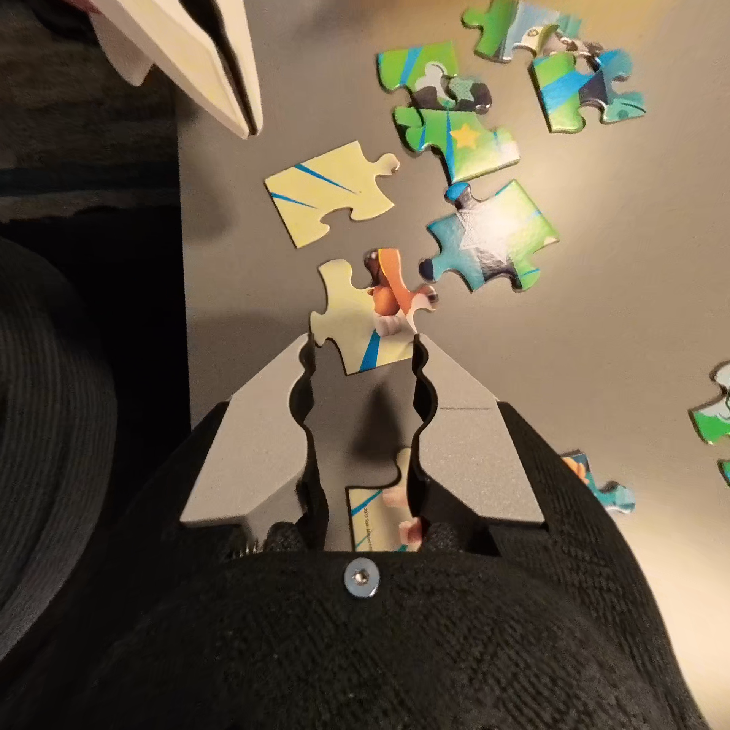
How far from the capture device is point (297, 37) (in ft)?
0.59

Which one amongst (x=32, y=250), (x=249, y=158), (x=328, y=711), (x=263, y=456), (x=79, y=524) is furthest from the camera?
(x=32, y=250)

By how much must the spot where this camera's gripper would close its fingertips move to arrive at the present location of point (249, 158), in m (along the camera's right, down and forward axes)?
(-0.063, -0.101, 0.016)

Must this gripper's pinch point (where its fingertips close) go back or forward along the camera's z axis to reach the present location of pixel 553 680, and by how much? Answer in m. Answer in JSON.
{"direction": "back", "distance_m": 0.113}

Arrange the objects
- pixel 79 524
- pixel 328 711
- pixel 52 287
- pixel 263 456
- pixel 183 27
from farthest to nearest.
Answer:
pixel 52 287
pixel 79 524
pixel 183 27
pixel 263 456
pixel 328 711

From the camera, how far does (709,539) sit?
14.6 centimetres

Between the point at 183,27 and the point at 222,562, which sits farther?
the point at 183,27

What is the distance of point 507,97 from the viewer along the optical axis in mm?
180

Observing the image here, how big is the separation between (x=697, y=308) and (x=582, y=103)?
13.3 centimetres

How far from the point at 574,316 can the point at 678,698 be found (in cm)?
15.4

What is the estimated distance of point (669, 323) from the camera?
0.529 feet

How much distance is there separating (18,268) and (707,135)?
1.441 feet

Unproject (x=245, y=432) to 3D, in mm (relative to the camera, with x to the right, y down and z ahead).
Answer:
(-32, 18, 83)

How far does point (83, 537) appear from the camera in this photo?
19.6 cm

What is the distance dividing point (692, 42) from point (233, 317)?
0.32m

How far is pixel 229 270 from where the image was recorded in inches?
6.28

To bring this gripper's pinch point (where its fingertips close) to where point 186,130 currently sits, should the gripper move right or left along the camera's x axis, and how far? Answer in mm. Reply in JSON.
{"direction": "left", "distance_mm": 99}

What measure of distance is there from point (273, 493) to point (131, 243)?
0.999 ft

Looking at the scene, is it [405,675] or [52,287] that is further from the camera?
[52,287]

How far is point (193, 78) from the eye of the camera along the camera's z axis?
0.12 metres

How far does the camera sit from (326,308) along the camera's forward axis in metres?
0.16

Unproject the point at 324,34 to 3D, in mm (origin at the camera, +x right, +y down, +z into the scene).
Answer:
(-24, -196, 182)

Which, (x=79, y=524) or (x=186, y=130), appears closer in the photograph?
(x=186, y=130)

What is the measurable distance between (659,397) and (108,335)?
36.5cm

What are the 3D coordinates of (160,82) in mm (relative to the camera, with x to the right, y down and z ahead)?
(-635, -878, 952)

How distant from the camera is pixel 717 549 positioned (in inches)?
5.70

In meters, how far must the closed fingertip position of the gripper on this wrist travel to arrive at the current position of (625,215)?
0.16
